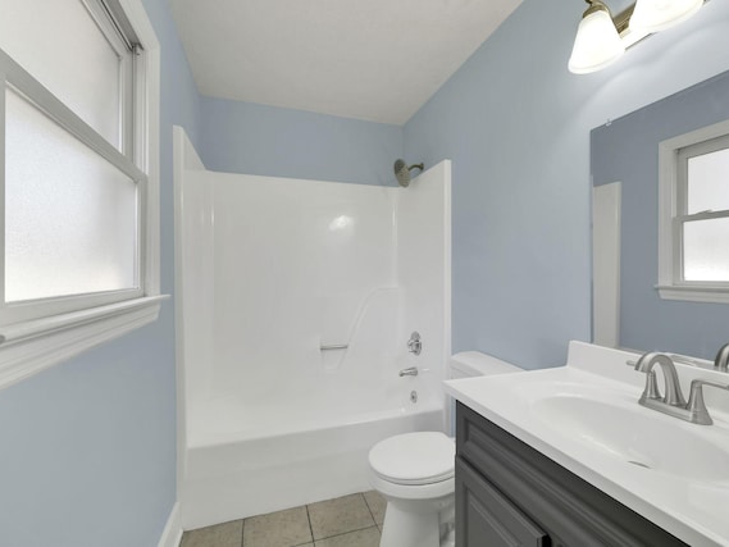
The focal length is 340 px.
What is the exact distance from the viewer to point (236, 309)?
95.2 inches

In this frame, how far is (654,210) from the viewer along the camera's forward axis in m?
0.98

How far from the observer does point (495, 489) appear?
2.84 feet

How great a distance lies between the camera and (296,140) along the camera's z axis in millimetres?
2632

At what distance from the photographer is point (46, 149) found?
30.1 inches

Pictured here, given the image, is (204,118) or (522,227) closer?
(522,227)

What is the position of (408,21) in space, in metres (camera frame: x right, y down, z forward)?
(0.22, -1.24, 1.65)

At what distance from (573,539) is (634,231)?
2.90ft

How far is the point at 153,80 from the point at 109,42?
0.64ft

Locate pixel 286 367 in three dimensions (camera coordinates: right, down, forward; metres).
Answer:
(-0.57, 0.69, 2.51)

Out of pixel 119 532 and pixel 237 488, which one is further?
pixel 237 488

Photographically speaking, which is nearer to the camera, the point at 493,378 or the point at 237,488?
the point at 493,378

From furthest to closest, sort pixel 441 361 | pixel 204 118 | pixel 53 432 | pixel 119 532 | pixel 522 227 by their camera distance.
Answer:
pixel 204 118 → pixel 441 361 → pixel 522 227 → pixel 119 532 → pixel 53 432

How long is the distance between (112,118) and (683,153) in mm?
1740

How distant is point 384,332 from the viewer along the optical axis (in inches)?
104

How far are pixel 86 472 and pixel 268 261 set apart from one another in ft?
5.60

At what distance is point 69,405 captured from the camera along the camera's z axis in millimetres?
810

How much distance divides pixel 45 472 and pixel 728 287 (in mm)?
1625

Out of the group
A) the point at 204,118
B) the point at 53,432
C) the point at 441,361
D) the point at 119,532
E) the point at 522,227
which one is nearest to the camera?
the point at 53,432

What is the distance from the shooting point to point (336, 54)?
1929mm

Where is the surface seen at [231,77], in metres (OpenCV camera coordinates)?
(-0.84, -1.25, 2.19)

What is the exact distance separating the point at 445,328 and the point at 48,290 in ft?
5.78

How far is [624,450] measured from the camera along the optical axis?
839 mm
